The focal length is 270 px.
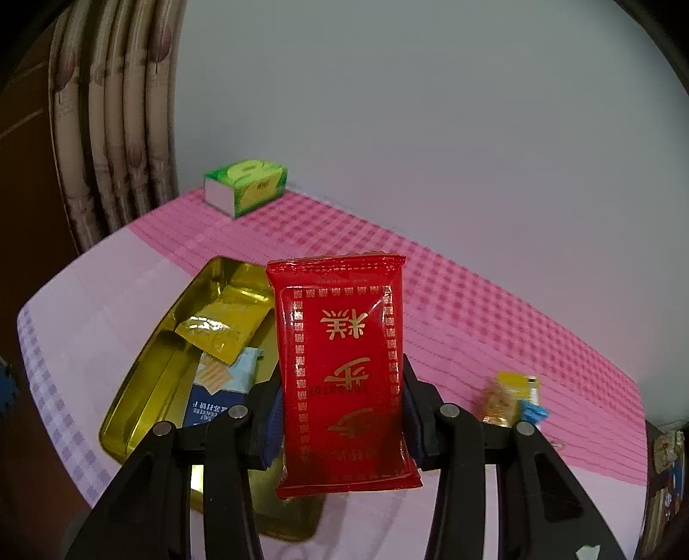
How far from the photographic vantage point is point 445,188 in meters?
0.398

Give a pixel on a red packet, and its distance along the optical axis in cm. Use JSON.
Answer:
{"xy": [342, 366], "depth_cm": 9.8}

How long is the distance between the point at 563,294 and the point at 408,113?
42.6cm

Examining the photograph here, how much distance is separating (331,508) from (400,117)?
1.688 ft

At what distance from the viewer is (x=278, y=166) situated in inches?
18.19

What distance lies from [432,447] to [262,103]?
0.620 m

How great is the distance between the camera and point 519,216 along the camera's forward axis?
358 mm

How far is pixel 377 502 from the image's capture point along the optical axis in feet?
0.582

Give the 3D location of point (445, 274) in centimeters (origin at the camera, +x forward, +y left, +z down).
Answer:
(42.6, -17.1, -3.2)

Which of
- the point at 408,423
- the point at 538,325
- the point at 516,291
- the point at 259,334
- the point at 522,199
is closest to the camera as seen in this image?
the point at 408,423

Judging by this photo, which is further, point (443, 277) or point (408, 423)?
point (443, 277)

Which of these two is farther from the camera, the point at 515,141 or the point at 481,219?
the point at 481,219

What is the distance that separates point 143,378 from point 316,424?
0.192 m

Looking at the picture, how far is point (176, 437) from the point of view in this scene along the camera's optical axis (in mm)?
63

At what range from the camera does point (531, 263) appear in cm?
38.7

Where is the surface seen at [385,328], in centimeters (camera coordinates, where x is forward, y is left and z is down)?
(10.2, -1.6, 1.4)

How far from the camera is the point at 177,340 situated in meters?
0.233

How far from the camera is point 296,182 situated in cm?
52.5
